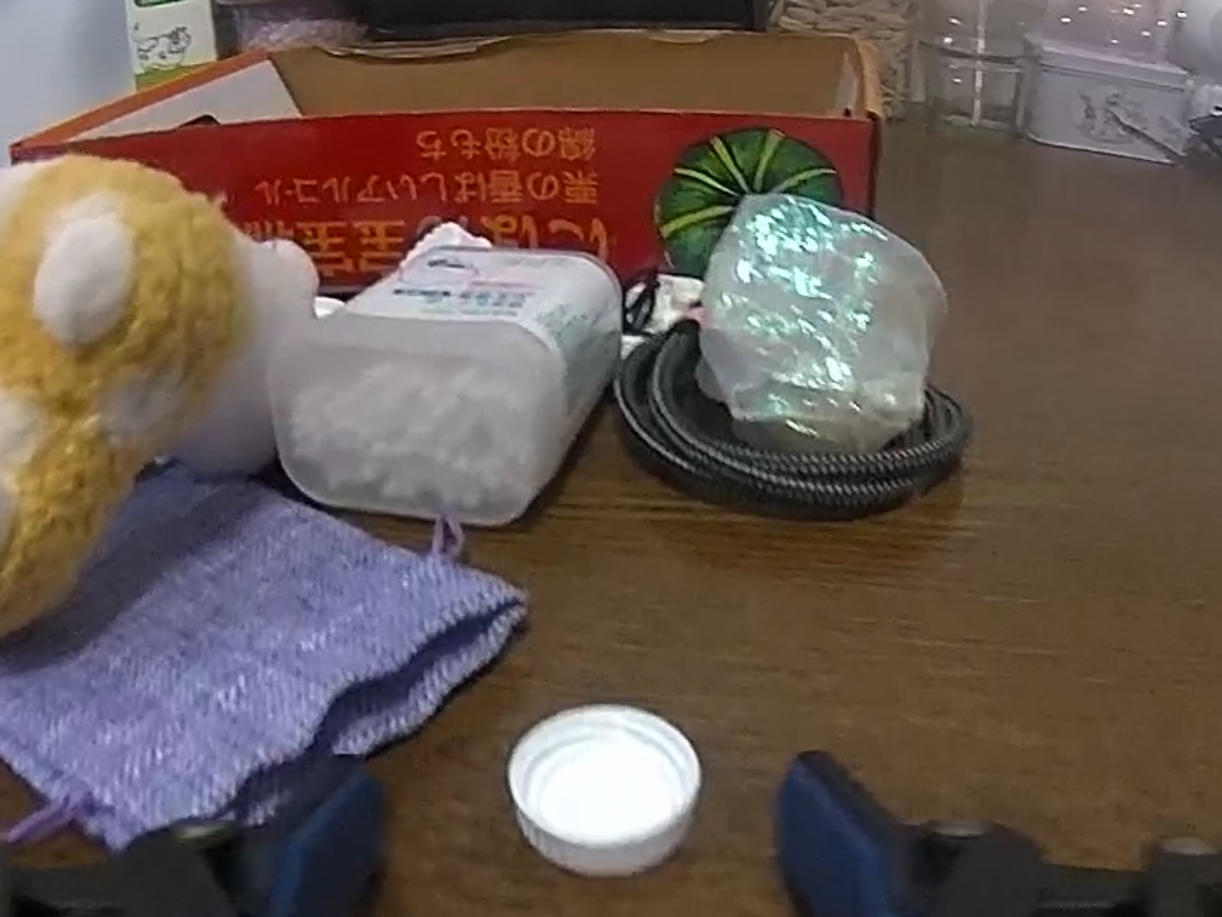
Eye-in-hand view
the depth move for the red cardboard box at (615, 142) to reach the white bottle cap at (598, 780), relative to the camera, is closer
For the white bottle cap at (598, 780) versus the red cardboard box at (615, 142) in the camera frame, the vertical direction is down.
